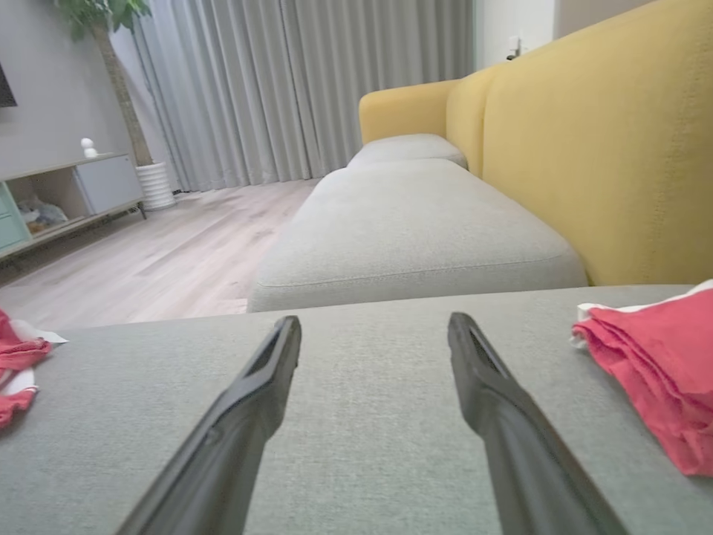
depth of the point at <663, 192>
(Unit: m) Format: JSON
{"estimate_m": 0.44}
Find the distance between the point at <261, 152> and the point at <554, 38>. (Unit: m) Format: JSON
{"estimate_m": 2.72}
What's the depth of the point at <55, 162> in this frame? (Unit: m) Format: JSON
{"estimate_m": 2.52}
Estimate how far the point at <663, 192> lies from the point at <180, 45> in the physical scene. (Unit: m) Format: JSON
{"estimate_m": 3.91}
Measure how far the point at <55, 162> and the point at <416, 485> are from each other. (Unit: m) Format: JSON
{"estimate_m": 3.21}
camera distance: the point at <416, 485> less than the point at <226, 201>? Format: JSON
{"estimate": true}
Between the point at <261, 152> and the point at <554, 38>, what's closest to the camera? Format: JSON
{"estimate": "point at <554, 38>"}
